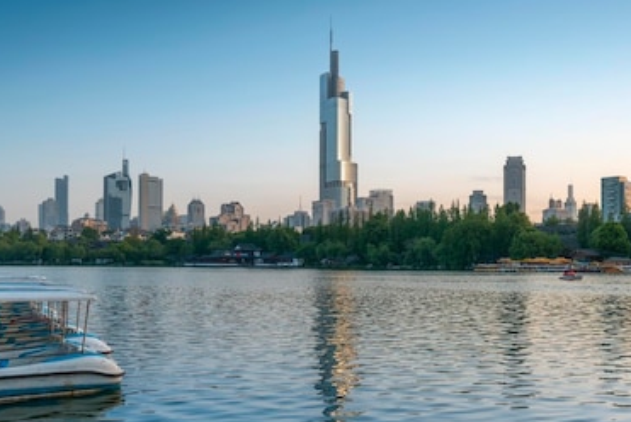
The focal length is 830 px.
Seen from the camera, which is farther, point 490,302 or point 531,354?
point 490,302

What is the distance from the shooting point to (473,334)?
42714 millimetres

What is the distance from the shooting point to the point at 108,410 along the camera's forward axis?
22.5 meters

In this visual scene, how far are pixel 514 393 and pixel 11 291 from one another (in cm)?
1700

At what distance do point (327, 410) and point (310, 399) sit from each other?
2.02m

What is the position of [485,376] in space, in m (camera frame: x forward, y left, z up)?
(27.62, -5.82, -5.68)

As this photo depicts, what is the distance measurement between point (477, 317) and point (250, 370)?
2757 cm

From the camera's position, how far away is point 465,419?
20.3 m

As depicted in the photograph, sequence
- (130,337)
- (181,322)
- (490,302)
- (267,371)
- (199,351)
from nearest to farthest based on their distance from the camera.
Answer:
(267,371), (199,351), (130,337), (181,322), (490,302)

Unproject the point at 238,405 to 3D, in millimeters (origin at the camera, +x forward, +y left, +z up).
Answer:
(22834, 2111, -5402)

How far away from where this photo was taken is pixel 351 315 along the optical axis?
57.3 meters

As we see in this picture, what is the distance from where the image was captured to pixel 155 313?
2363 inches

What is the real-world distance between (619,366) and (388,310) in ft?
108

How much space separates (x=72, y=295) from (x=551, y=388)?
15.8m

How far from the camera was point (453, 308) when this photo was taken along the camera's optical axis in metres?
62.8

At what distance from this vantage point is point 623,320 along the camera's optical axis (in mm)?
50537

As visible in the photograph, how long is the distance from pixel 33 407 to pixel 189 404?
13.8 feet

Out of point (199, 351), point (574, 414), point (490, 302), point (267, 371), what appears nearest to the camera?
point (574, 414)

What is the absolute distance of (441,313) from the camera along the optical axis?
2262 inches

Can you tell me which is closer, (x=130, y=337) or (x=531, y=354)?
(x=531, y=354)

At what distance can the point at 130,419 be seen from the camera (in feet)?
69.9

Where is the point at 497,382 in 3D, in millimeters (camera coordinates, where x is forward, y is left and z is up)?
(26476, -5975, -5623)

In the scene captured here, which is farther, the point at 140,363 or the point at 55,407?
the point at 140,363
